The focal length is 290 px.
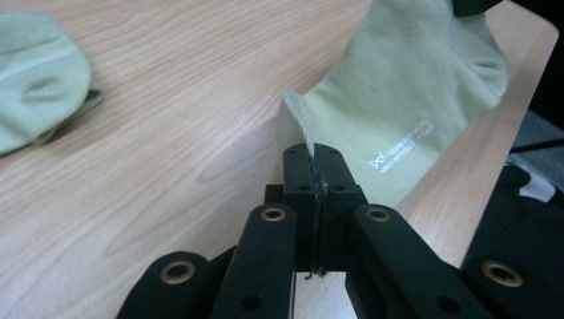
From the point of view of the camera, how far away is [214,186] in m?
0.143

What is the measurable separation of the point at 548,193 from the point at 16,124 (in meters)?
0.356

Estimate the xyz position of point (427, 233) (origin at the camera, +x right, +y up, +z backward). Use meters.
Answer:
(0.078, -0.039, -0.152)

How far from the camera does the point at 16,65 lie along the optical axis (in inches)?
5.60

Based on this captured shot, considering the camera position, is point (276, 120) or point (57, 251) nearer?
point (57, 251)

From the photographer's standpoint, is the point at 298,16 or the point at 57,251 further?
the point at 298,16

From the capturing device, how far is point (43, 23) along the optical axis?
0.149 m

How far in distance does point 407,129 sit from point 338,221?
0.087 meters

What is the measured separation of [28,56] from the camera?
0.476ft

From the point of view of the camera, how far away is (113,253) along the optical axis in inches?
4.67

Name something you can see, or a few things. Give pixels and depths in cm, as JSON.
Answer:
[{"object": "sock", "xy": [414, 100], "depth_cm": 14.8}]

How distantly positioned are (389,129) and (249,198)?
79mm

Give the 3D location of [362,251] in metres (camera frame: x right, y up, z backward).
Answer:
(0.019, -0.021, -0.066)

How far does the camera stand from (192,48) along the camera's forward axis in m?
0.196

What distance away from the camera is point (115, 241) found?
121 millimetres

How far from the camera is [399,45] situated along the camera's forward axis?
14.7 centimetres

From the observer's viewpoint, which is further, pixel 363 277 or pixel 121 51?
pixel 121 51

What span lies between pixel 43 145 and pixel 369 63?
16.8 centimetres
